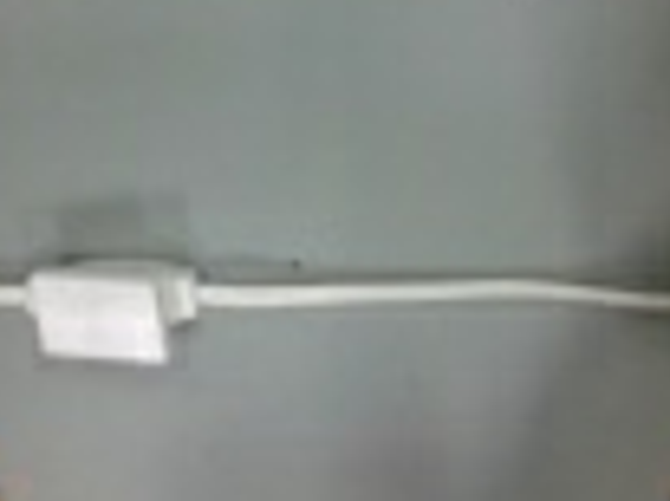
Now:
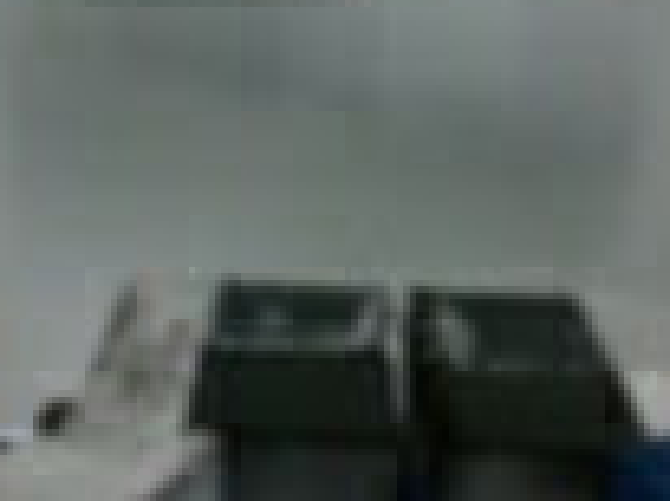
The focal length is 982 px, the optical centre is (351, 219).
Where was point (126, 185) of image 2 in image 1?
[88, 430]
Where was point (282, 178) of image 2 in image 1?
[162, 420]
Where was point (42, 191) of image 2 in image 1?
[48, 437]
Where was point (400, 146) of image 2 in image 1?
[214, 401]
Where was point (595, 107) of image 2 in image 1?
[298, 378]
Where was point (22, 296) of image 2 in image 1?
[41, 487]
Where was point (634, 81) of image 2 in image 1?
[312, 366]
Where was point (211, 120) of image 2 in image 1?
[125, 398]
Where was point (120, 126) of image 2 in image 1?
[83, 404]
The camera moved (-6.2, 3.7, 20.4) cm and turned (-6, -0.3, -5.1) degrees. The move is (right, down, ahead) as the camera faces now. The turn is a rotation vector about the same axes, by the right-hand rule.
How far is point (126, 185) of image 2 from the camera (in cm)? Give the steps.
Same point in image 1: (88, 430)
Lens distortion: small
Without the rotation = (88, 430) rotated by (6, 0.3, 5.1) degrees = (85, 301)
Disparity in y = 301 − 185 = 116 px
Pixels from centre = 301 − 219 = 82 px
Depth = (focal length × move down − pixels from centre × move ahead) / disparity = (982 × 3.7 − 82 × 20.4) / 116 = (3633.4 − 1672.8) / 116 = 1960.6 / 116 = 16.9 cm
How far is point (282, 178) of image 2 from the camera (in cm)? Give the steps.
Same point in image 1: (162, 420)
Lens distortion: small
Without the rotation = (162, 420) rotated by (6, 0.3, 5.1) degrees = (158, 298)
Disparity in x = 158 − 282 = -124 px
Pixels from centre = 158 − 351 = -193 px
Depth = (focal length × move right − pixels from centre × move ahead) / disparity = (982 × (-6.2) − (-193) × 20.4) / (-124) = (-6088.4 − (-3937.2)) / (-124) = -2151.2 / (-124) = 17.3 cm
